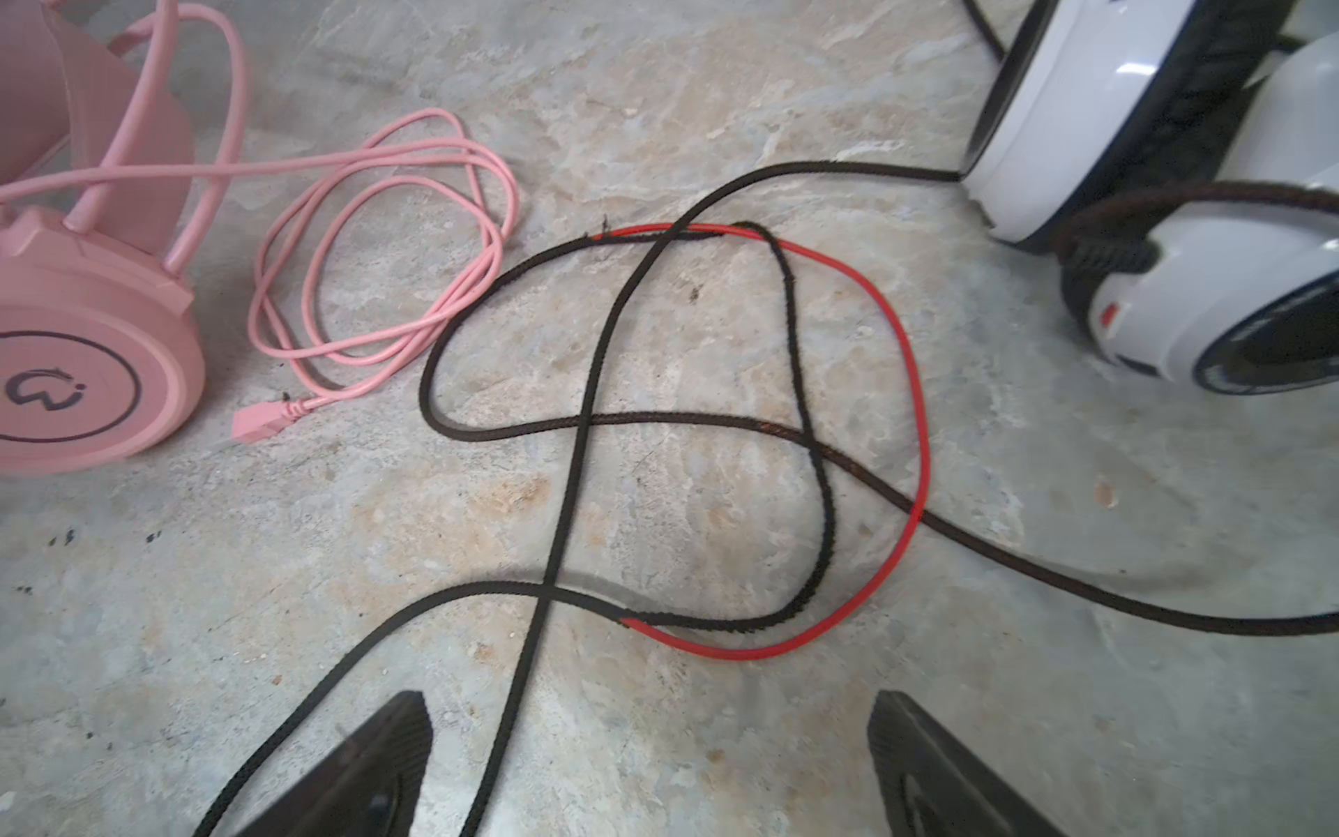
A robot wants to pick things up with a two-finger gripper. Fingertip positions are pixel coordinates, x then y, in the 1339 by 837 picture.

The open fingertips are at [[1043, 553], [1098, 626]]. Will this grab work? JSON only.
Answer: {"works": false, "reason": "slips"}

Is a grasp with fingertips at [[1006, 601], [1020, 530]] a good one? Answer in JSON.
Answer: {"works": true}

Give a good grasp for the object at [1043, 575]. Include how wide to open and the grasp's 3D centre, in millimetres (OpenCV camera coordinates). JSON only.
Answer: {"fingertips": [[1060, 624], [1080, 554]], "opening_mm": 25, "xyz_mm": [148, 45, 163]}

